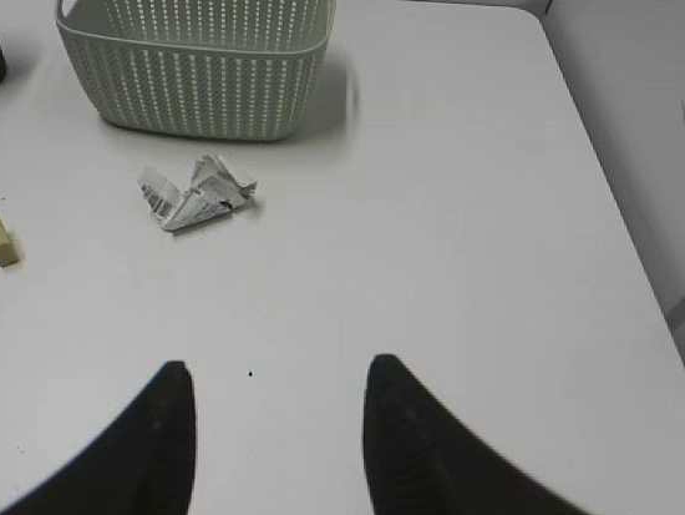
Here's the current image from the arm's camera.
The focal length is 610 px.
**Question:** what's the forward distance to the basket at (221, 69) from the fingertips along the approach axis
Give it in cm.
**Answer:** 36.2 cm.

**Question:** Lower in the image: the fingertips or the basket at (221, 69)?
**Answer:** The fingertips.

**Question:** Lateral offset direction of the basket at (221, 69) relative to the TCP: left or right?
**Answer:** Left.

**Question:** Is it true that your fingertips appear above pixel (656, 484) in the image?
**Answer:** Yes.

